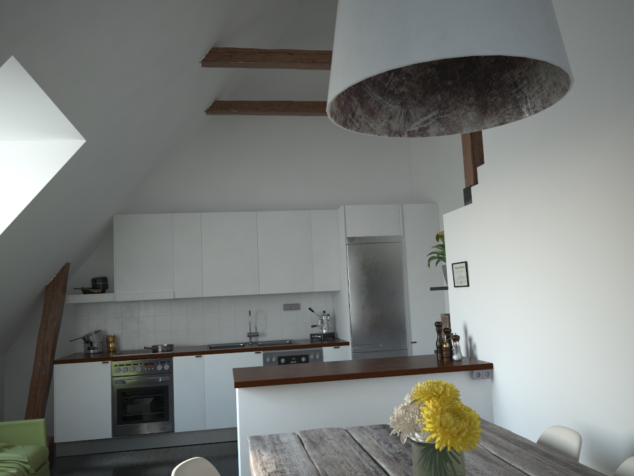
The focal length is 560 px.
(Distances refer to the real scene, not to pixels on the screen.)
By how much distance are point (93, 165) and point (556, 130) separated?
339 centimetres

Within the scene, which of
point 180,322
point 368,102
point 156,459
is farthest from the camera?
point 180,322

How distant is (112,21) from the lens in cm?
320

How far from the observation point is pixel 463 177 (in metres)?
5.56

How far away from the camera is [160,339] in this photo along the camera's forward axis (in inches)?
249

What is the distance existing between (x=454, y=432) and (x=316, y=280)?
475 cm

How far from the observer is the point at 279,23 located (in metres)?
6.40

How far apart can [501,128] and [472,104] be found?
1.67m

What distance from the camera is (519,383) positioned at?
3375mm

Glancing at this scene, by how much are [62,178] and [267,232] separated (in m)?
2.47

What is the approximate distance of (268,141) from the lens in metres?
6.77

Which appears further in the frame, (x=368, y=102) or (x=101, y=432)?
(x=101, y=432)

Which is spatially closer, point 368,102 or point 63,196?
point 368,102

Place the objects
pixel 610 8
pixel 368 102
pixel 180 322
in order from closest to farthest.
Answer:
pixel 368 102 < pixel 610 8 < pixel 180 322

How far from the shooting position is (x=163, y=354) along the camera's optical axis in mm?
5598

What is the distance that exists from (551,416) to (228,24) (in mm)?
3960

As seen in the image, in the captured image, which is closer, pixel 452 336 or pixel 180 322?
pixel 452 336

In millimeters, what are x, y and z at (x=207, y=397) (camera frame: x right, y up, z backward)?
(-1087, -1592, -5620)

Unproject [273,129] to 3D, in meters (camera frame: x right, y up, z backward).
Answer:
(-0.52, 1.31, -6.79)

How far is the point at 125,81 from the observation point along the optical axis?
3.91 meters

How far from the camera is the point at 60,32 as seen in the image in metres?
2.82

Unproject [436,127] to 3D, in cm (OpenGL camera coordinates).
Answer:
(42, 39, -199)

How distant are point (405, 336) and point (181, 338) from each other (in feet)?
8.19
